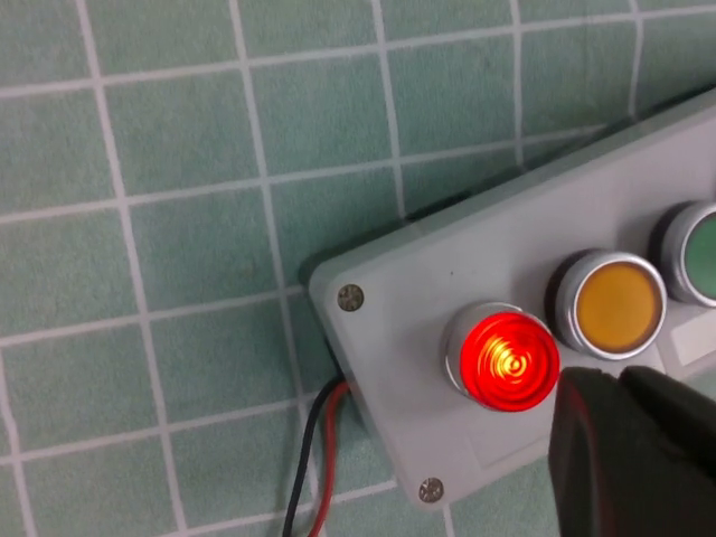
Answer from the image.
Prompt: What's the distance to pixel <523, 437> from the camera position?
[A] 7 inches [B] 13 inches [C] 23 inches
Response: A

Prompt: Estimate the distance between the camera and pixel <628, 521>.
[A] 3 inches [B] 5 inches [C] 2 inches [D] 8 inches
Response: A

Prompt: How far away does pixel <302, 316> sit from the point where this was shot?
[A] 16 inches [B] 9 inches
Response: B

Prompt: What's the additional depth of pixel <278, 293> compared with pixel <629, 448>?
[A] 6 inches [B] 28 inches [C] 13 inches [D] 3 inches
Response: A

Prompt: What's the camera's distance to pixel <132, 145>?
[A] 5 inches [B] 9 inches [C] 3 inches [D] 2 inches
Response: B

Prompt: How far away does pixel <285, 124> sit from the point where this was shot?
[A] 5 inches [B] 9 inches
Response: B

Prompt: Find the distance between pixel <523, 437> and pixel <302, 316>.
[A] 3 inches [B] 7 inches
Response: A

